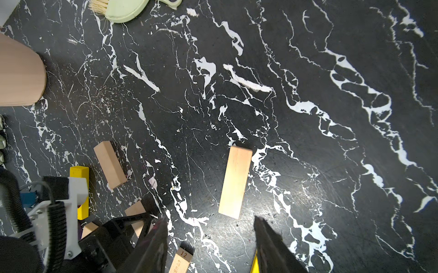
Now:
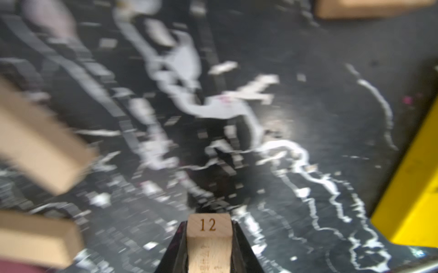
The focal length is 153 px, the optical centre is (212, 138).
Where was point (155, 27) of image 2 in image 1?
[178, 195]
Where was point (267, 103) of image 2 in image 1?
[206, 225]
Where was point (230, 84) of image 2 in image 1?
[195, 216]
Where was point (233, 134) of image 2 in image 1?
[194, 232]
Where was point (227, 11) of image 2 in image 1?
[197, 198]
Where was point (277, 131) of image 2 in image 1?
[208, 236]
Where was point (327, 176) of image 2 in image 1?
[226, 261]
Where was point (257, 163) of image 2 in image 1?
[201, 246]
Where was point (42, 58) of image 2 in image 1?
[145, 190]
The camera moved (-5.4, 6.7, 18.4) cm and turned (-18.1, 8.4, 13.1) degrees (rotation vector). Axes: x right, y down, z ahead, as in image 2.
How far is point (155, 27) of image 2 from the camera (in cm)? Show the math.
In image 1: (178, 195)
Lens distortion: small, but non-square pixels can throw off triangulation
Depth by eye ≈ 6.8 cm
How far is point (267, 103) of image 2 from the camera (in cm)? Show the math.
In image 1: (206, 225)
Lens distortion: small, but non-square pixels can throw off triangulation
Depth by eye ≈ 7.7 cm
